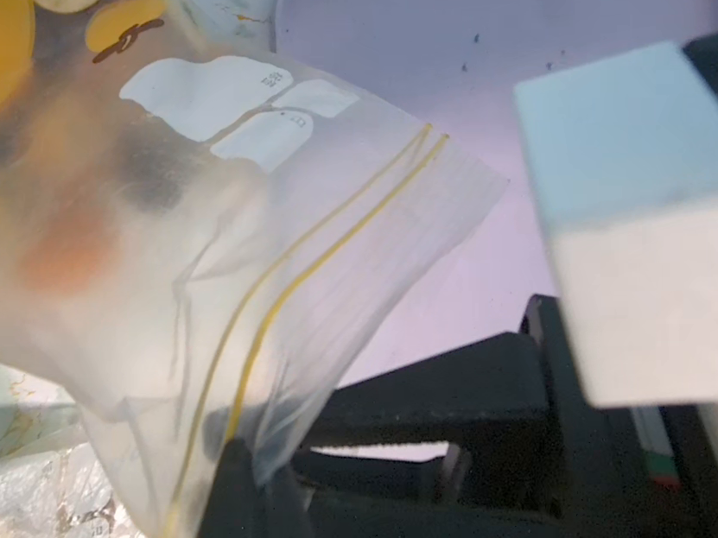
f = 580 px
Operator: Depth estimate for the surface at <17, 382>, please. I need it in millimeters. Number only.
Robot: 231
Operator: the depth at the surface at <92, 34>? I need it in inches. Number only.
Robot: 6.0
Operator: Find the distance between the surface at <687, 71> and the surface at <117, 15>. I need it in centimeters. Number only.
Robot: 14.8
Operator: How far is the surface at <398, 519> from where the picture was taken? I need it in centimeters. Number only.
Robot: 12.3
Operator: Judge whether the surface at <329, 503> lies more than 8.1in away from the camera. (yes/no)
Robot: No.
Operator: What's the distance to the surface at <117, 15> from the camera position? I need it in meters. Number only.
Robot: 0.157
